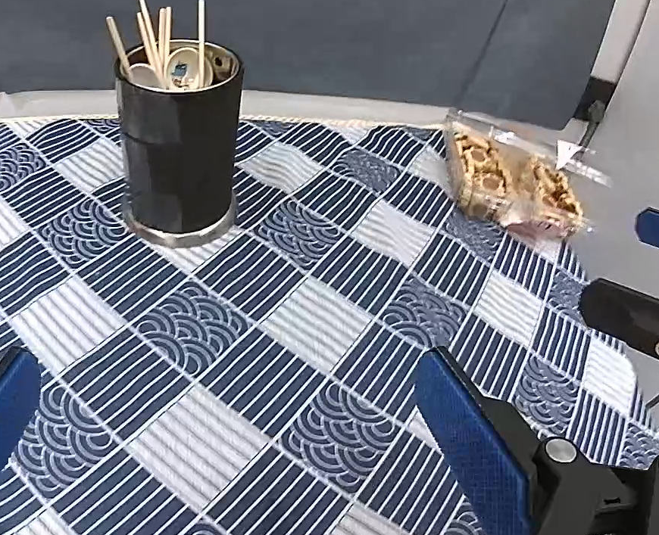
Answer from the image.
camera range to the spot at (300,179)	516 mm.
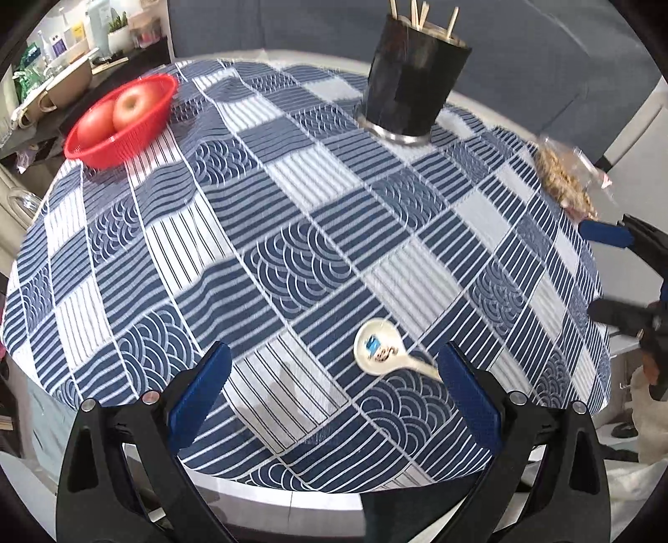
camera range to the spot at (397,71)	212 mm.
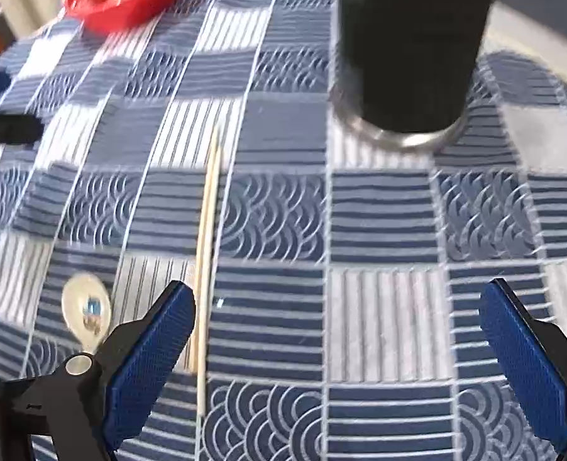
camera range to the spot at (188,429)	208 mm.
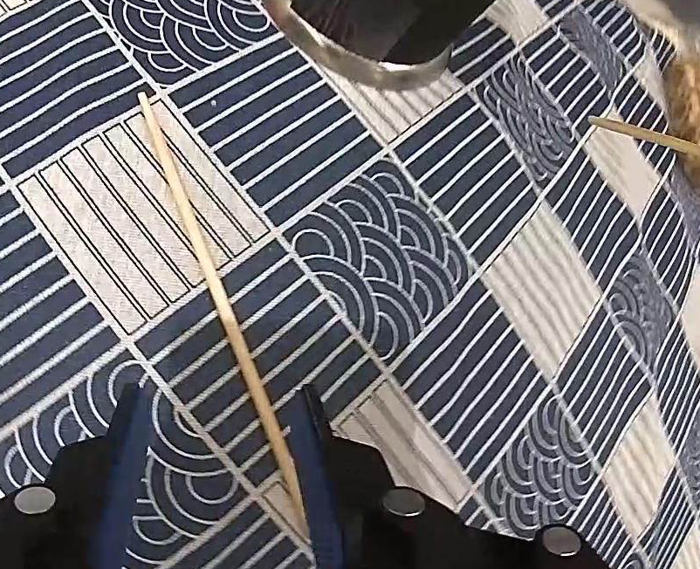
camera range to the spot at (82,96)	189 mm.
